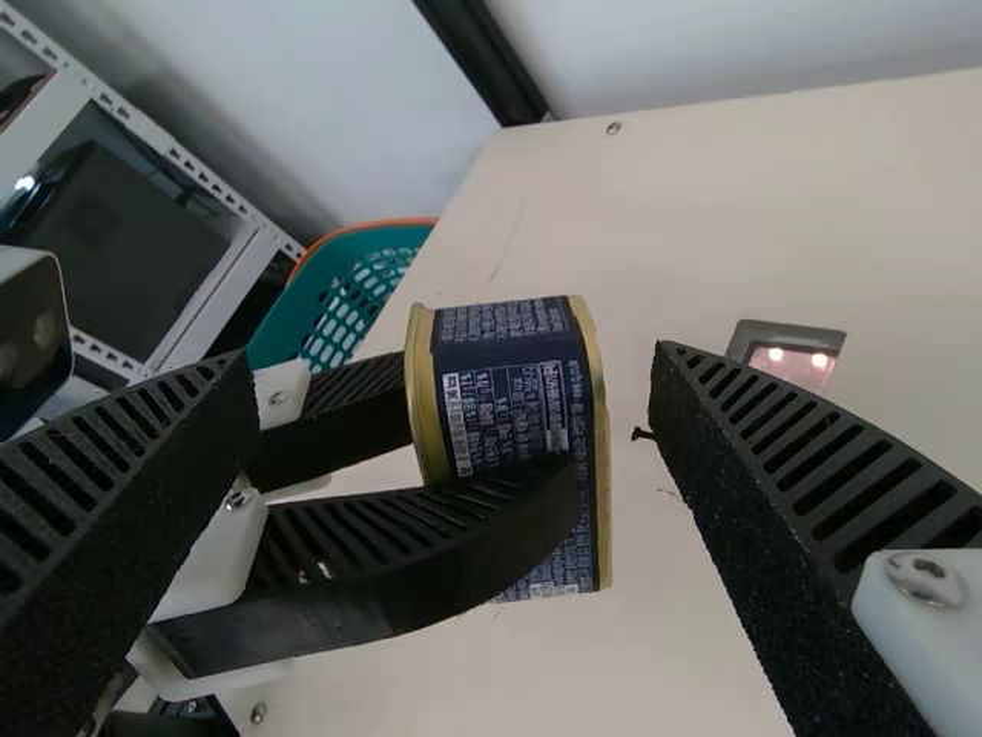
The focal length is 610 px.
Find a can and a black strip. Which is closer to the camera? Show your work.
Can: at (502, 375), depth: about 15.1 cm
Black strip: at (488, 45), depth: about 59.5 cm
Compare the depths: 15.1 < 59.5
Answer: can
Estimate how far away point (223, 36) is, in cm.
89.5
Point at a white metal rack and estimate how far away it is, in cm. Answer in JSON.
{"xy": [72, 88], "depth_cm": 102.9}
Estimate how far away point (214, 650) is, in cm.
14.2
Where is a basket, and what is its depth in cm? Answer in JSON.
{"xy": [342, 283], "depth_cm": 91.1}
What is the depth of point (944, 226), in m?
0.335
